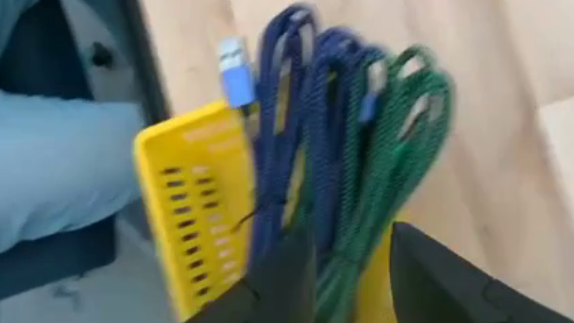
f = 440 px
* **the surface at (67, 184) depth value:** 636mm
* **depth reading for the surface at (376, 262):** 233mm
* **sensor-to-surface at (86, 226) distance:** 710mm
